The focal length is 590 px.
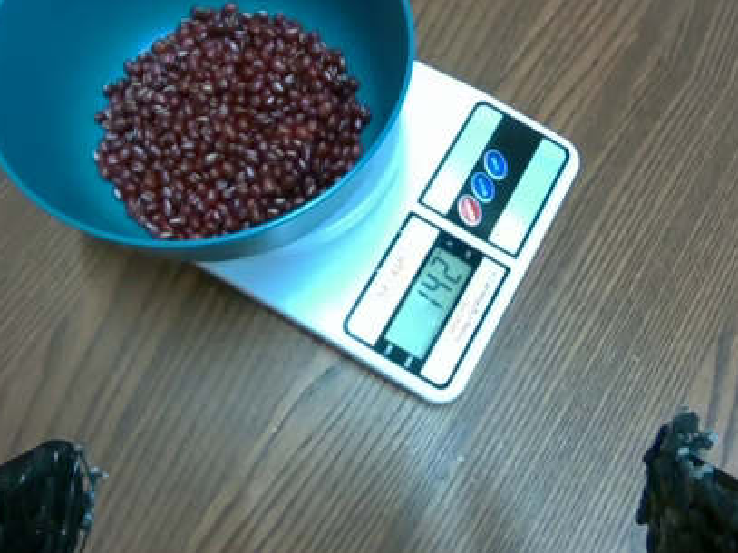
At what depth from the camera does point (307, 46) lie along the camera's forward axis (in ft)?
0.924

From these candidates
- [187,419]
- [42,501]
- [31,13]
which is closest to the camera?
[42,501]

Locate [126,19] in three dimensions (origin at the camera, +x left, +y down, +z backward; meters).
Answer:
(0.116, -0.122, -0.277)

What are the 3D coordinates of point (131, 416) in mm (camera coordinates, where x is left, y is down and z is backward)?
(113, 67, -282)

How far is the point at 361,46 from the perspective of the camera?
0.274 meters

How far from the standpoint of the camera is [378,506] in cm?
26.7

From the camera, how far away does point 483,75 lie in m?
0.335

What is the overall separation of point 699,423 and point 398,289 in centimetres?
15.3

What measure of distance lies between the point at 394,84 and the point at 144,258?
0.520 feet

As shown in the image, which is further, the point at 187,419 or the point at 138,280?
the point at 138,280

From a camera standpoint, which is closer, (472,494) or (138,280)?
(472,494)

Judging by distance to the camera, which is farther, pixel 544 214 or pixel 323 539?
pixel 544 214

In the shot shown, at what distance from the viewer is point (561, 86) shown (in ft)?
1.087

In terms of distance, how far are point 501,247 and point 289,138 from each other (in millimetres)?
113

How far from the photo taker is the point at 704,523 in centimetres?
8.2

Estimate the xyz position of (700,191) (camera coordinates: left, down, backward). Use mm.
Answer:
(-177, -45, -310)

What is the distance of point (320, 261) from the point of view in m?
0.280

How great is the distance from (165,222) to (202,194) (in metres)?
0.019

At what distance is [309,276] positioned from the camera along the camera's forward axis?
278 millimetres

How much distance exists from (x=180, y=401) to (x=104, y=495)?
53mm

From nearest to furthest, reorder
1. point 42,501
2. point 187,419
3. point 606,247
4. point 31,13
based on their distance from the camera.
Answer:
point 42,501 → point 31,13 → point 187,419 → point 606,247

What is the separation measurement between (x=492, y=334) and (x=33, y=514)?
232mm

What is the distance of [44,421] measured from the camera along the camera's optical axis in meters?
0.282
